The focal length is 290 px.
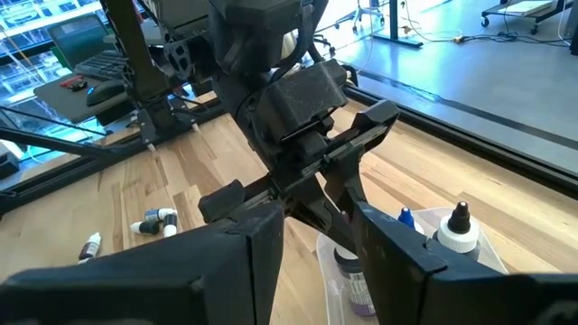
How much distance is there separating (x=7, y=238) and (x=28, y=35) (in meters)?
3.021

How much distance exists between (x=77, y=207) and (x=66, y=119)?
0.345m

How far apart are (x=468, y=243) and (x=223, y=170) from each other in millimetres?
406

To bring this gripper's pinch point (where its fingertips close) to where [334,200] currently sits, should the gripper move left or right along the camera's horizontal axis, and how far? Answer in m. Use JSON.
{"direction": "right", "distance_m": 0.024}

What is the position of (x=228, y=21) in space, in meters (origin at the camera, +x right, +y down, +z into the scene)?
(-0.044, -0.094, 0.193)

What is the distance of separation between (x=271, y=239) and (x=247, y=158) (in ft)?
1.527

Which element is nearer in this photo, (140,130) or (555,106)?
(140,130)

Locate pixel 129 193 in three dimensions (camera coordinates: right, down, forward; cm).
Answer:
(-30.2, 5.6, 53.5)

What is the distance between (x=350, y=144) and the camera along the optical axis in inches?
9.62

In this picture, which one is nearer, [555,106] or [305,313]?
[305,313]

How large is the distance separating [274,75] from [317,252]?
211mm

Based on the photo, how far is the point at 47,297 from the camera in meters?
0.036

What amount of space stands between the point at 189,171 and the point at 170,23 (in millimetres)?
318

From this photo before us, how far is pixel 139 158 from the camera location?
2.078 feet

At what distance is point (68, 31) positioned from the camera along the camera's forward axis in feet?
7.143

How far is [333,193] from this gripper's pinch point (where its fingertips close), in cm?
14.4

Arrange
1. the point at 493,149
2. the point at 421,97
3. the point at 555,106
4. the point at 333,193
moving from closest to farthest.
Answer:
the point at 333,193, the point at 493,149, the point at 555,106, the point at 421,97

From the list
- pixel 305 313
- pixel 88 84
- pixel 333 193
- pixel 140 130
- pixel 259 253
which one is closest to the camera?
pixel 259 253

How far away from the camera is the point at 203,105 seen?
0.735m

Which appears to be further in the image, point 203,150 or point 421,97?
point 421,97

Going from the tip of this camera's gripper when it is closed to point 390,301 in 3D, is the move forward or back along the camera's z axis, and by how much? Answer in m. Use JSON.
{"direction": "back", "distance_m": 0.033}

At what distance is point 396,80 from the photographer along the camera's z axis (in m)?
2.435

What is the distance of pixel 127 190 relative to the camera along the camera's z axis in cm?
54.5

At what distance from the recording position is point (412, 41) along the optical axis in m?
2.856

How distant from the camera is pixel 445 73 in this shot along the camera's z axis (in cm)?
233.3

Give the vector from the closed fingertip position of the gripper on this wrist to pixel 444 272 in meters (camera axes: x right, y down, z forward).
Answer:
(0.020, 0.003, -0.051)

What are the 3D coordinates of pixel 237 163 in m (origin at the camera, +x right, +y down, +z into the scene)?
(-0.102, 0.001, 0.532)
